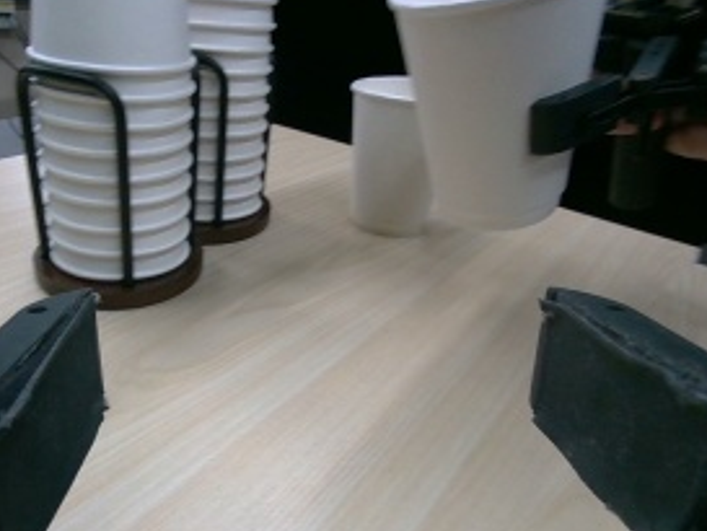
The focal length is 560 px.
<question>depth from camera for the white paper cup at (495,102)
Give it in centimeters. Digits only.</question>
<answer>25.0</answer>
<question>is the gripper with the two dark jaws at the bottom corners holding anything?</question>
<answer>no, those two jaws are open with nothing between them but the view of the table.</answer>
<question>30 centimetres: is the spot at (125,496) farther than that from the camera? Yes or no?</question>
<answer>no</answer>
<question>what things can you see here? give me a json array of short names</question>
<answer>["stacks of white cups", "black wire cup holders with brown bases", "white cup on the table", "white cup held by a black gripper", "light wood table", "dark gripper jaws"]</answer>
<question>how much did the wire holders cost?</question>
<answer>i can't tell what they cost from a photo.</answer>
